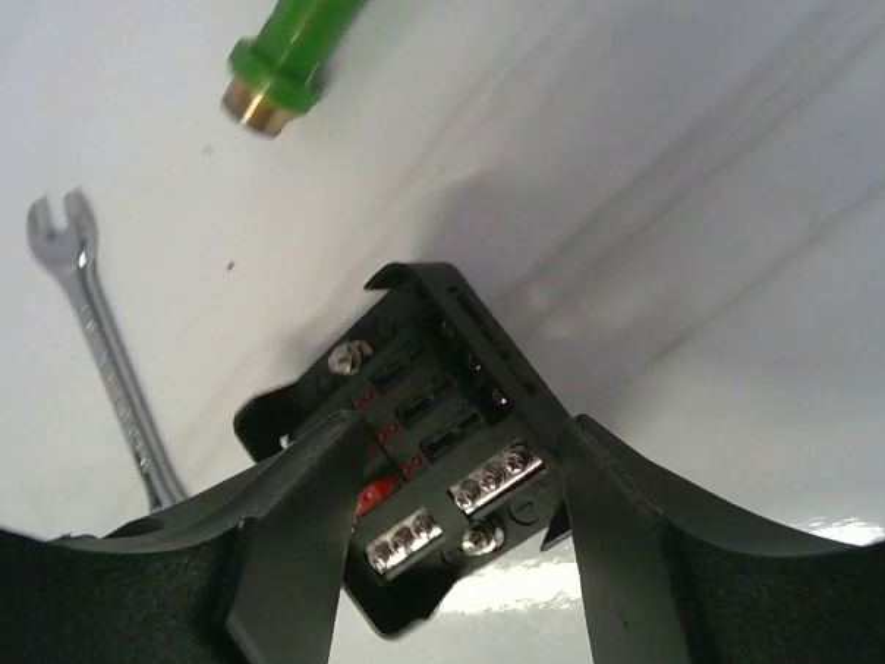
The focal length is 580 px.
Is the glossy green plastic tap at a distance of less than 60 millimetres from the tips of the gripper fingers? no
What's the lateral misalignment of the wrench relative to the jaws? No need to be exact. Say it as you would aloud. left one hundred sixty-seven millimetres
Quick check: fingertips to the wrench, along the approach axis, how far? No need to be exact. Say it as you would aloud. one hundred seven millimetres
